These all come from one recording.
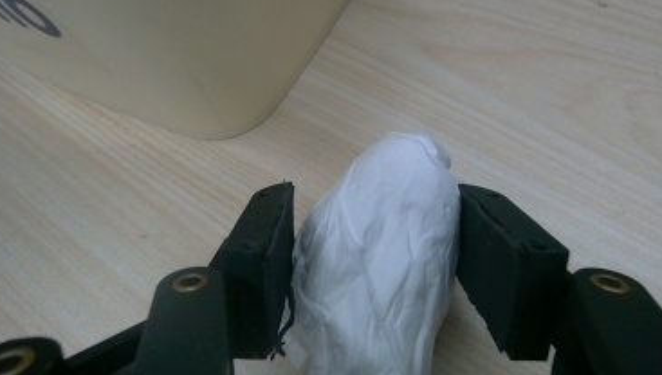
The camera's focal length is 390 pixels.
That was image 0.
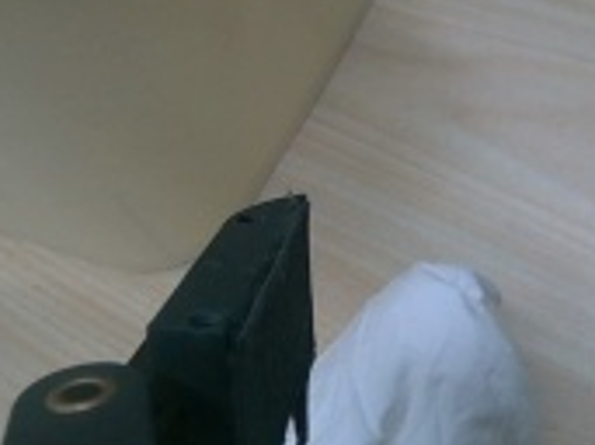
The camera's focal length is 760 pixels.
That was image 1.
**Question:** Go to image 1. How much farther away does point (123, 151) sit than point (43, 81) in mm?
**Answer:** 23

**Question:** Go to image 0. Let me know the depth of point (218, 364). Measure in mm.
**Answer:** 49

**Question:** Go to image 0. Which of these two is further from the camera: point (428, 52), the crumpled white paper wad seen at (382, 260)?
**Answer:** point (428, 52)

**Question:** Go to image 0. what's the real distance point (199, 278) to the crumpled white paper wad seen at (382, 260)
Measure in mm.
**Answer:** 35

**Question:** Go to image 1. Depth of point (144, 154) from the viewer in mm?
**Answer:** 170

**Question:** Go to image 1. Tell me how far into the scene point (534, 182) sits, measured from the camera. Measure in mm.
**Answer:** 187

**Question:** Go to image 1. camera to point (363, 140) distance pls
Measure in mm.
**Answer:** 209

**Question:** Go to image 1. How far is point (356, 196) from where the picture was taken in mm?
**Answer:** 199

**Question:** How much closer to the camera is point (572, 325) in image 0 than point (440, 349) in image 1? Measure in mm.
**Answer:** 71

